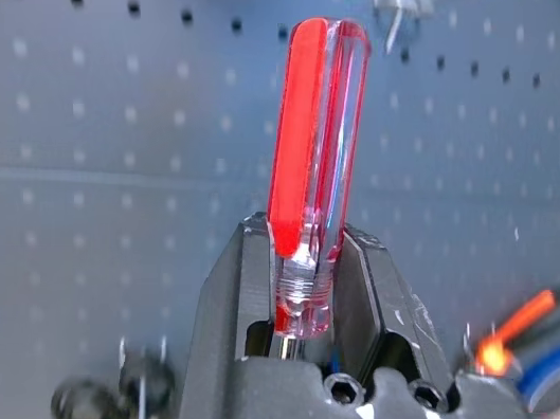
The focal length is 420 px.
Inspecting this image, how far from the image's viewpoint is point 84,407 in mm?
258

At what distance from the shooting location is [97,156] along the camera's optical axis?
218mm

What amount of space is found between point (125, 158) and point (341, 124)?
14.8cm

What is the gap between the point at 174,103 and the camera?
221 millimetres

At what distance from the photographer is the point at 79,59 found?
0.205 m

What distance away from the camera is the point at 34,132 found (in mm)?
210

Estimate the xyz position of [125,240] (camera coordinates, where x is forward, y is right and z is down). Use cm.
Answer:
(23.4, -8.7, 1.8)

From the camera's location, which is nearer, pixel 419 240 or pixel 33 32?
pixel 33 32

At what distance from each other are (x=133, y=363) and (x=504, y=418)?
24.8 centimetres

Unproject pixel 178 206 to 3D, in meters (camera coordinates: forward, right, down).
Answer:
(0.235, -0.057, -0.002)

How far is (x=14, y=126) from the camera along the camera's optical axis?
8.16 inches

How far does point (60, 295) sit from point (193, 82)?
143mm

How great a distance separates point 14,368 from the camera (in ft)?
0.811

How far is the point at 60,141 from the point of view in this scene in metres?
0.214

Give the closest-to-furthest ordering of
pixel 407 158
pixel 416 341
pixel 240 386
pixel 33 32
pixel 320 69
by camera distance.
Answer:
pixel 240 386 → pixel 416 341 → pixel 320 69 → pixel 33 32 → pixel 407 158

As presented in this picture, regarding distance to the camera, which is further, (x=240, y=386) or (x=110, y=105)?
(x=110, y=105)

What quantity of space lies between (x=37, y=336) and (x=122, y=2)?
7.59 inches

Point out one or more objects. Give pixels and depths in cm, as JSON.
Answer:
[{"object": "red-handled screwdriver", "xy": [308, 168], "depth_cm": 11.2}]
